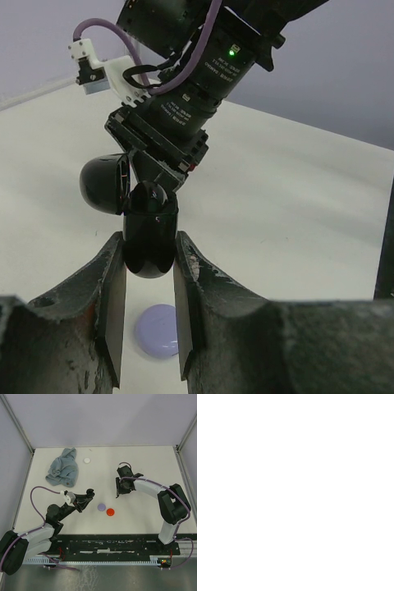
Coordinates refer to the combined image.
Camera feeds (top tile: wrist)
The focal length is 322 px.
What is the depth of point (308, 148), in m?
0.594
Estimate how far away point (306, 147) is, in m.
0.597
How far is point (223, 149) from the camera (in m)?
0.576
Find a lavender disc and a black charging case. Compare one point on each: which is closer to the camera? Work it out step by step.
Lavender disc: at (158, 331), depth ≈ 28.8 cm
Black charging case: at (150, 238), depth ≈ 11.9 cm
Comparison: 11.9 < 28.8
Closer: black charging case
